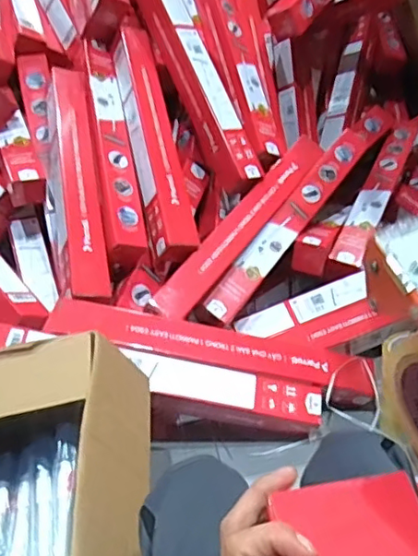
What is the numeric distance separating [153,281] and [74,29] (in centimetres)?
86.8

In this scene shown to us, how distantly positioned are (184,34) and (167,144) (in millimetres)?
336

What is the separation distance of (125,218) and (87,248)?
13.0 centimetres

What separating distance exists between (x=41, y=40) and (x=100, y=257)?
800 mm

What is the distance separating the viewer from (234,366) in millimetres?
1225

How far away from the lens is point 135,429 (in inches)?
35.52

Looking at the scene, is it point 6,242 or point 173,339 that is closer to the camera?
point 173,339

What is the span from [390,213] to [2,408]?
1.29 m

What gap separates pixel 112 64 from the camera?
1590mm

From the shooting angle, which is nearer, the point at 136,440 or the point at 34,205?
the point at 136,440

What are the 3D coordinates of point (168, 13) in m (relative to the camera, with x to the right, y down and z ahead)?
(-0.111, -0.726, 1.535)

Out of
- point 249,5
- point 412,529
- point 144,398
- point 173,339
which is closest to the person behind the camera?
point 412,529

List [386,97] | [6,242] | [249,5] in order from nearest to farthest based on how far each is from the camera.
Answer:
[6,242]
[249,5]
[386,97]

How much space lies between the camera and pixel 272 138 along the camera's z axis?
1535 millimetres

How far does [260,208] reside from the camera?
1.46m

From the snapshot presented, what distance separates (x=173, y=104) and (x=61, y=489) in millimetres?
1173

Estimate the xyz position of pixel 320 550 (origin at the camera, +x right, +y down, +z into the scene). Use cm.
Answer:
(5.9, 14.4, 30.1)

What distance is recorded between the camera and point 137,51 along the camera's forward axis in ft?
5.04

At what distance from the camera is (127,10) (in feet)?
5.38

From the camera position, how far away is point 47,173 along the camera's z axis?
1.51 meters

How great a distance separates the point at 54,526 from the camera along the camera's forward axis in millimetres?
784

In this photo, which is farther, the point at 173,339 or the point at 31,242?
the point at 31,242

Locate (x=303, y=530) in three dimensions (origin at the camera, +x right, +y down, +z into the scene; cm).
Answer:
(5.1, 13.7, 31.0)
